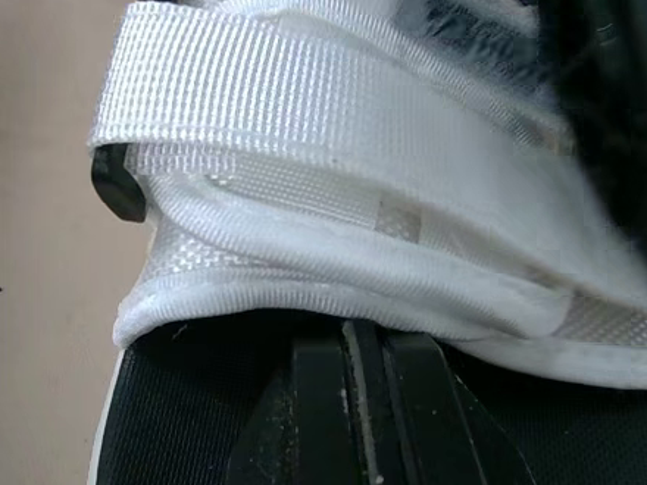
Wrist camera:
Query: Tell which is farther away: the point at <291, 469> or the point at <337, 30>.
Result: The point at <337, 30>
Query: From the camera, how far is the point at <560, 447>? In centimeters, please.
Result: Around 9.3 cm
Query: how far away is the fastened white strap @ <316, 99> from the point at <341, 225>
In centimeters, please.
Result: Around 1.8 cm
Query: Compute the norm of the vector from the point at <366, 109> to the point at <337, 30>. In centimeters, please.
Result: Around 1.6 cm
Query: how far is it the point at <560, 447> to the point at <16, 478>
In centimeters, please.
Result: Around 9.2 cm
